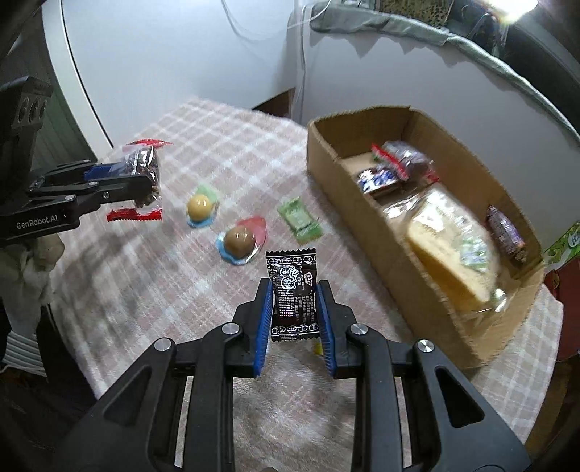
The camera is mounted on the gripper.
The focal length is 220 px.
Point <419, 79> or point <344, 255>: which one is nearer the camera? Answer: Between point <419, 79> and point <344, 255>, the lens is nearest to point <344, 255>.
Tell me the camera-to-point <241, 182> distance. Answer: In this image, the depth of point <241, 182> is roughly 24 centimetres.
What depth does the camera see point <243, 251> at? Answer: In this image, the depth of point <243, 251> is roughly 19 centimetres.
